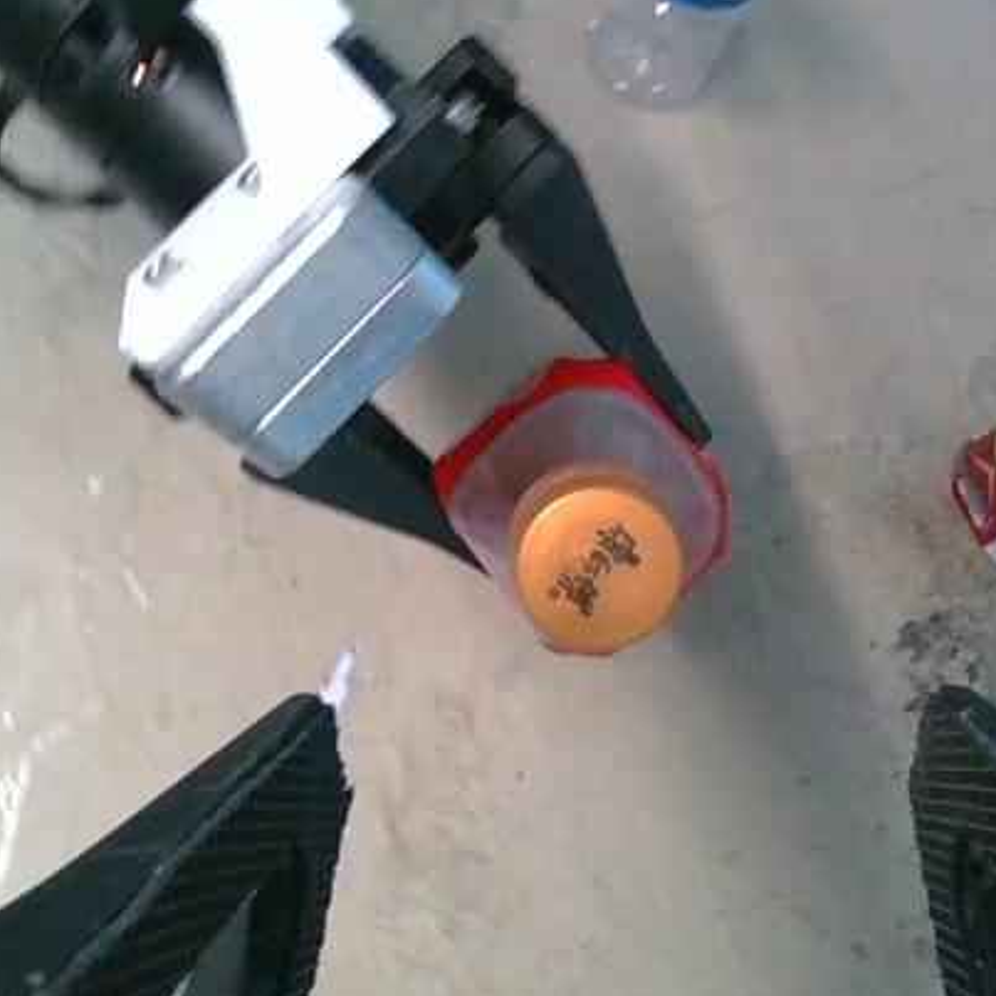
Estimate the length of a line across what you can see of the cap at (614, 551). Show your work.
Real span ≈ 2.8 cm
Edge pixels: (518, 583), (675, 531)
Span in pixels = sqrt((675 - 518)^2 + (583 - 531)^2) = 165 px
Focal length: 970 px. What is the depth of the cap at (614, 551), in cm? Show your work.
Distance from the camera = focal length * real span / span in pixels = 970 * 2.8 / 165 = 16.5 cm
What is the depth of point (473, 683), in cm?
35.2
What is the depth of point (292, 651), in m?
0.338
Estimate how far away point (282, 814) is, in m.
0.080
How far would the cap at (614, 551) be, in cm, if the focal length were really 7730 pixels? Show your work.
Distance from the camera = focal length * real span / span in pixels = 7730 * 2.8 / 165 = 131.2 cm
